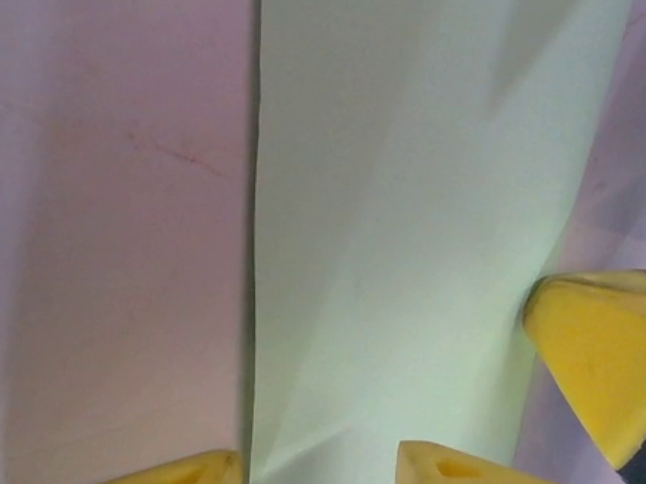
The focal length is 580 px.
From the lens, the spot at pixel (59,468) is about 6.9 centimeters away.
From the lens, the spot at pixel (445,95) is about 9.9 centimeters away.
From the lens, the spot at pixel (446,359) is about 12.7 centimeters away.
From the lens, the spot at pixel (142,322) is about 7.1 centimeters away.
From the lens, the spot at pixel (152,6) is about 6.1 centimeters away.
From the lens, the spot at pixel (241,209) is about 7.7 centimeters away.
